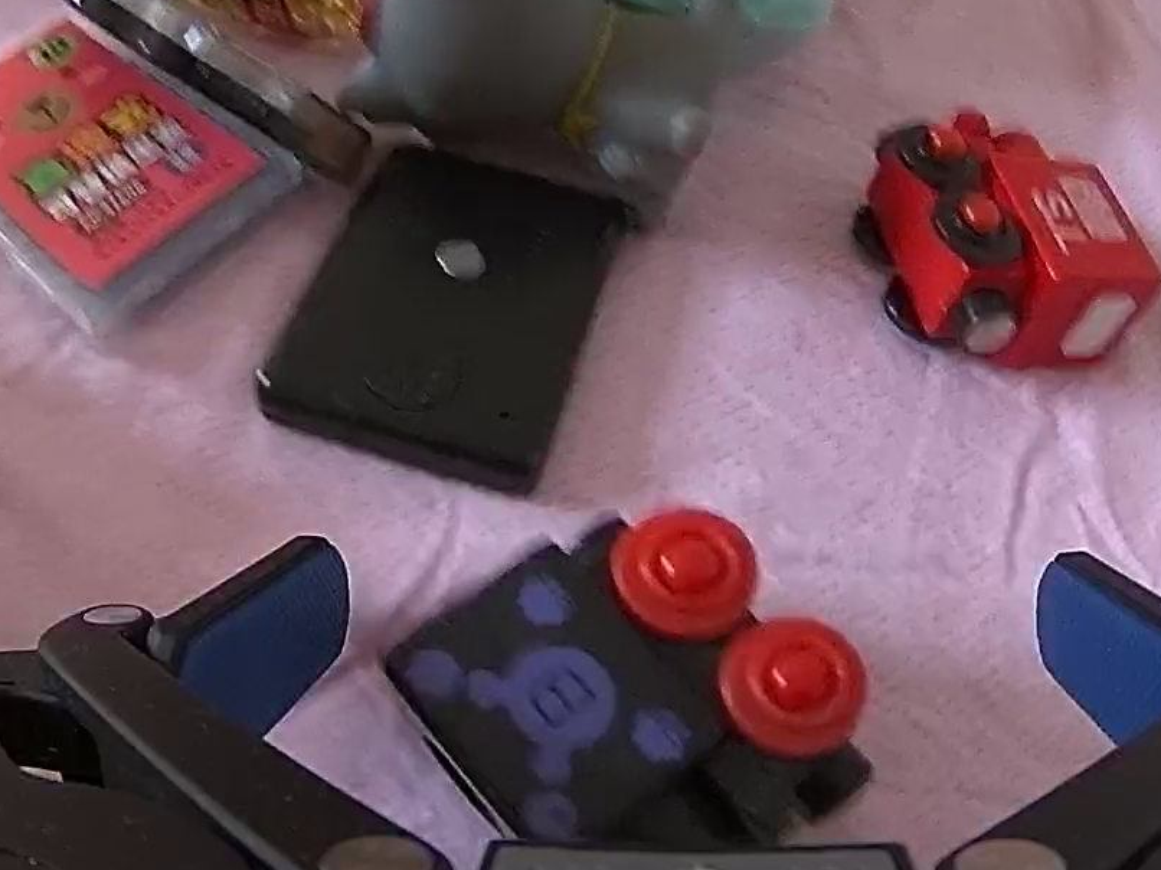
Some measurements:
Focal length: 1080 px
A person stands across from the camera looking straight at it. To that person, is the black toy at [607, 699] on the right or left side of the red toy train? right
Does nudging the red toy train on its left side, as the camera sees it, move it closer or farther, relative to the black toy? farther
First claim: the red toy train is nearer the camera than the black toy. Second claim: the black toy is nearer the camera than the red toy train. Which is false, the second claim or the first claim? the first claim
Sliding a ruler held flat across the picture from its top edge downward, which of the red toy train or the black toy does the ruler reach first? the red toy train
